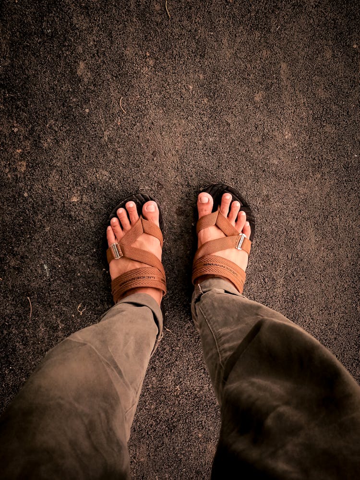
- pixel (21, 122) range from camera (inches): 22.9
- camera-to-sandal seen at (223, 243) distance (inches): 23.9
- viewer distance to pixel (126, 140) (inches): 23.4
